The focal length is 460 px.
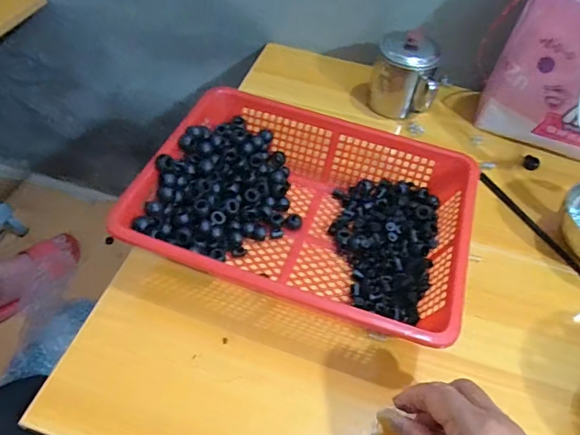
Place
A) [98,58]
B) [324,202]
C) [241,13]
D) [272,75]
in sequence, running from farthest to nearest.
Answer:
[98,58] > [241,13] > [272,75] > [324,202]

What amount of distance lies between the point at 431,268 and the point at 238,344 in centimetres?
18.7

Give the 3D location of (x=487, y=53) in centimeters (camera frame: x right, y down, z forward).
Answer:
(26.0, -21.7, 60.7)

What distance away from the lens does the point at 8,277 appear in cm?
90.4

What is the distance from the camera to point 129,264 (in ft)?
1.451

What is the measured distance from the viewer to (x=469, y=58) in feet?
2.051

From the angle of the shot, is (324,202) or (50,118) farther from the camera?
(50,118)

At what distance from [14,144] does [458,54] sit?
102.6 centimetres

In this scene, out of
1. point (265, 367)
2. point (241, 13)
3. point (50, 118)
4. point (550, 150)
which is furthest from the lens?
point (50, 118)

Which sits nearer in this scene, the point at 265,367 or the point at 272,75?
the point at 265,367

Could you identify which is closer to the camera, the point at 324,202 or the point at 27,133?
the point at 324,202

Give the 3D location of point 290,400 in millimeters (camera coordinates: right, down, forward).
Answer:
(0, 150, 376)

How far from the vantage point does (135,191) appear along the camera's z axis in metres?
0.414

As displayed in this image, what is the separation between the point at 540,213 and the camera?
1.750 feet

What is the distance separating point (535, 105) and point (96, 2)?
765mm

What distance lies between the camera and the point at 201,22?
0.810 m

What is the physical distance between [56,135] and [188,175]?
814 mm

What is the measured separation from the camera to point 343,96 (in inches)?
25.60

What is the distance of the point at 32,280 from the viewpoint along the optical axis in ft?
2.606

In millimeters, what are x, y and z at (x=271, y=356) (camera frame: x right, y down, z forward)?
(-16, 121, 401)

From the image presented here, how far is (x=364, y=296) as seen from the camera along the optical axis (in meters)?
0.428

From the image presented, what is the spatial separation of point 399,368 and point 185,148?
28.8 centimetres

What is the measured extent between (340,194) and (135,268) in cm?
23.1
